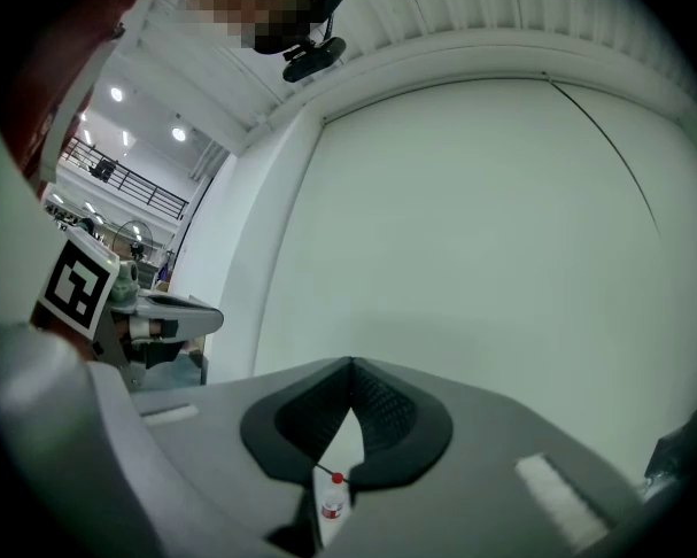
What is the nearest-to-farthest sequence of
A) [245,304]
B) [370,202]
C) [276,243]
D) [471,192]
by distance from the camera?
[471,192], [370,202], [245,304], [276,243]

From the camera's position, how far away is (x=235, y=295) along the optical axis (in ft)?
2.35

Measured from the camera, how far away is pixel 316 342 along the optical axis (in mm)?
608

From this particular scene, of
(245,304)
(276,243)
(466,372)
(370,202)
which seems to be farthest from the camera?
(276,243)

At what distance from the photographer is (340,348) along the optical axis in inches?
21.77

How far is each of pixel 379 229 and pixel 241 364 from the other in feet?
2.85

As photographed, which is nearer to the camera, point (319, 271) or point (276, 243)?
point (319, 271)

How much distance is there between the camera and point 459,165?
0.51 m

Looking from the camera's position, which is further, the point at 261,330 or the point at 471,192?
the point at 261,330

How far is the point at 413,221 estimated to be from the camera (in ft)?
1.81

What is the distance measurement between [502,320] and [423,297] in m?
0.22

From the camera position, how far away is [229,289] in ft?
2.26

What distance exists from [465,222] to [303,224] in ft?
2.35

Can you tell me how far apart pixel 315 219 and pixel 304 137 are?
2.554 ft

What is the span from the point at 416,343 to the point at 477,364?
17.0cm

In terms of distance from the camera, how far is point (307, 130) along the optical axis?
103.3 centimetres

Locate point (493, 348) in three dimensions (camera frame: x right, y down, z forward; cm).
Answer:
(36.2, 17.7, 34.0)

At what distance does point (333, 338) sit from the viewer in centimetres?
57.8

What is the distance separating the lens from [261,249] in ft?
2.70

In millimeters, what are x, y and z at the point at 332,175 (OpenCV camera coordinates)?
(-91, -573, 864)

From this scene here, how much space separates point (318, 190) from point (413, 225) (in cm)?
59.7

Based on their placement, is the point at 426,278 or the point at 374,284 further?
the point at 374,284

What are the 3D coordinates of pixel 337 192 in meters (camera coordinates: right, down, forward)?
(-0.058, -0.427, 0.794)
